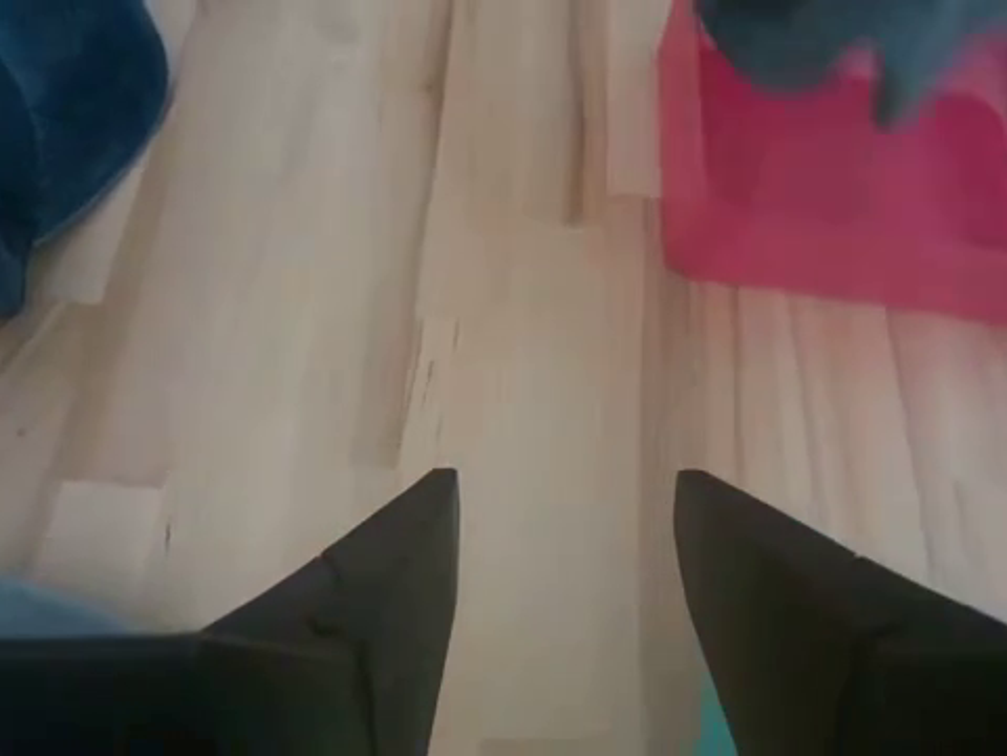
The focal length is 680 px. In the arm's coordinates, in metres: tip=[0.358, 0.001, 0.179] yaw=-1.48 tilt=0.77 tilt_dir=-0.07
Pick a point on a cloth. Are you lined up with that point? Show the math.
Cloth: pixel (5, 91)
Going straight down, the gripper lands at: (468, 598)
Gap right in the image ≈ -0.203 m
Gap up in the image ≈ 0.191 m
Image right, in the arm's axes = (cos(yaw), sin(yaw)) = (cos(-1.48), sin(-1.48)) = (0.091, -0.996)
Image up, in the arm's axes = (-sin(yaw), cos(yaw)) = (0.996, 0.091)
Move = gap right * image right + gap up * image up = -0.203 * (0.091, -0.996) + 0.191 * (0.996, 0.091) = (0.172, 0.220) m
Target = tip + move = (0.358, 0.001) + (0.172, 0.220) = (0.530, 0.221) m
Length of the move = sqrt(0.172^2 + 0.220^2) = 0.279 m
Lined up (within 0.02 m)? 0.279 >= 0.02, so no
